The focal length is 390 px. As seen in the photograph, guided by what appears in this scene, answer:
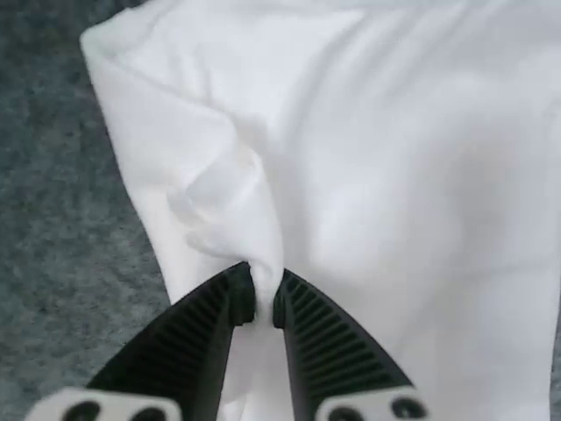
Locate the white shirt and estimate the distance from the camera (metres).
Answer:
(368, 175), 0.129 metres

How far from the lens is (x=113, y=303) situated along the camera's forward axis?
0.465 feet

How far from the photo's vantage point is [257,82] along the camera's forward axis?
116 mm

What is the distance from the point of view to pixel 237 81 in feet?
0.38

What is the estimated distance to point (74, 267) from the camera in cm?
13.5

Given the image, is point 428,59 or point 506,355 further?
point 506,355

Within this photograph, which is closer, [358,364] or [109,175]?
[358,364]

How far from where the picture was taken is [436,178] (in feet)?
0.45

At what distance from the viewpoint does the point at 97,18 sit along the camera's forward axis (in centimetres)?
11.1

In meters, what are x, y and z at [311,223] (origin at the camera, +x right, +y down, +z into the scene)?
(0.007, 0.004, 0.132)

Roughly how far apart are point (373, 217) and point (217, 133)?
0.191 ft

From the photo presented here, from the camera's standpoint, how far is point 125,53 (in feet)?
0.36

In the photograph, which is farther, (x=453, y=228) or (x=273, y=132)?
(x=453, y=228)

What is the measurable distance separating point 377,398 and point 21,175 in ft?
0.40

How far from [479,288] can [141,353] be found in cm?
12.0

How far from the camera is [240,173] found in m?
0.12

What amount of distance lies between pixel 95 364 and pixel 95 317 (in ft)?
0.07

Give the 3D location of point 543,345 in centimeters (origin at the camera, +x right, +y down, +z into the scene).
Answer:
(10.2, 5.4, 15.9)
